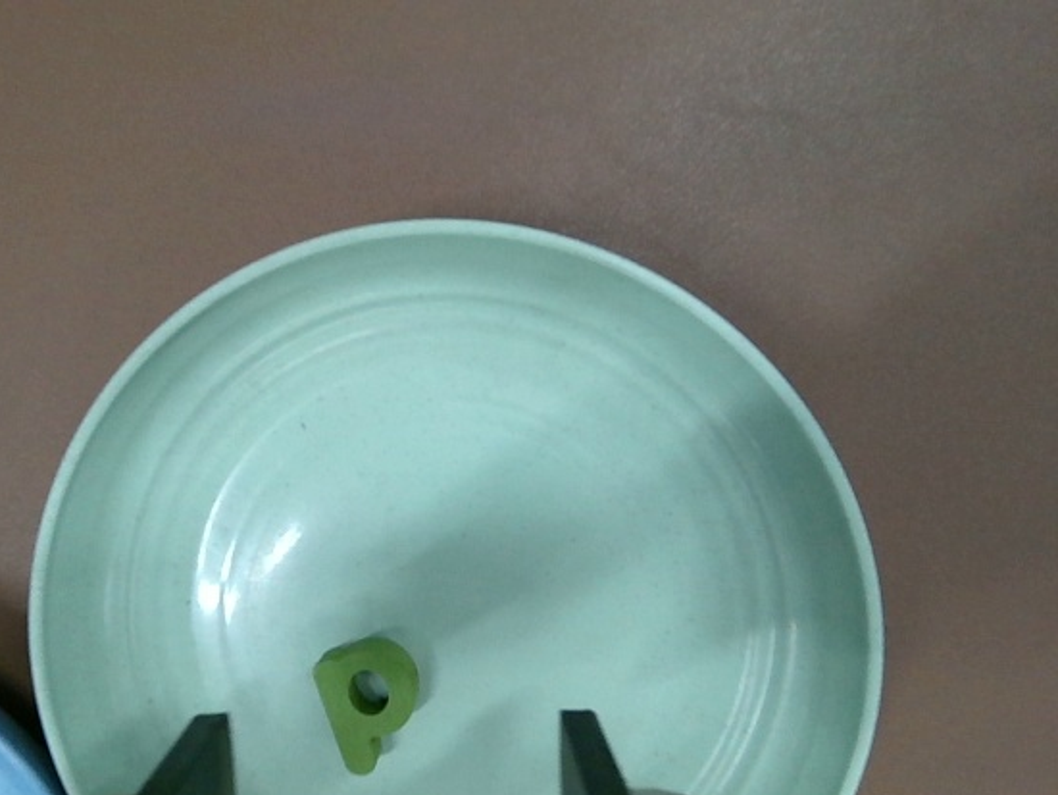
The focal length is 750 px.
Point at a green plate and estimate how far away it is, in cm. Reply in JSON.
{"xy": [751, 501], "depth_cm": 17.5}
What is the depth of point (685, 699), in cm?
18.7
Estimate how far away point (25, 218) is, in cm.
19.7
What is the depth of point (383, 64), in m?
0.185
